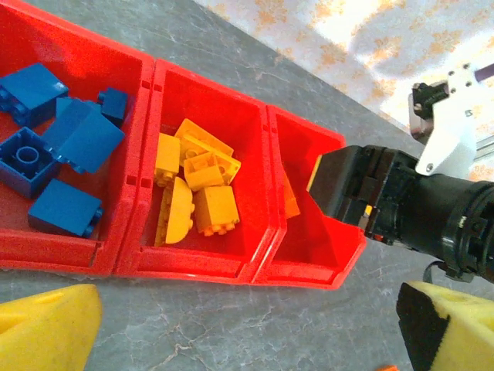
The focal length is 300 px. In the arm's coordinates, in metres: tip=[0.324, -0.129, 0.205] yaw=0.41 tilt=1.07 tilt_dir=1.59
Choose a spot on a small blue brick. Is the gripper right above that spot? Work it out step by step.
Small blue brick: pixel (29, 90)
Spot straight below the gripper: (108, 329)
Error right in the image ≈ -0.102 m
Error up in the image ≈ 0.167 m
Image right, in the arm's axes = (cos(yaw), sin(yaw)) = (cos(0.41), sin(0.41)) = (0.917, 0.399)
Image up, in the arm's axes = (-sin(yaw), cos(yaw)) = (-0.399, 0.917)
Move = error right × image right + error up × image up = -0.102 × (0.917, 0.399) + 0.167 × (-0.399, 0.917) = (-0.160, 0.112) m
Goal = tip + move = (0.324, -0.129) + (-0.160, 0.112) = (0.164, -0.017) m
Distance to move = √((-0.160)² + 0.112²) = 0.195 m
Lined up (within 0.02 m)? 0.195 ≥ 0.02, so no
